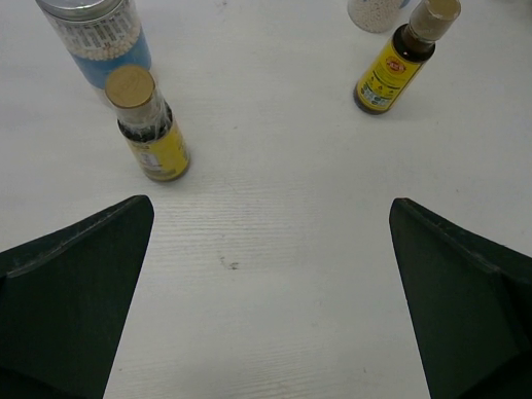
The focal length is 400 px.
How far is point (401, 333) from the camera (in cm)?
35.3
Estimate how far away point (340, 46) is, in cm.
43.5
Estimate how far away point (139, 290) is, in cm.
33.5
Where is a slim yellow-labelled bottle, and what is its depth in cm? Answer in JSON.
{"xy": [149, 129], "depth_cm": 26.2}
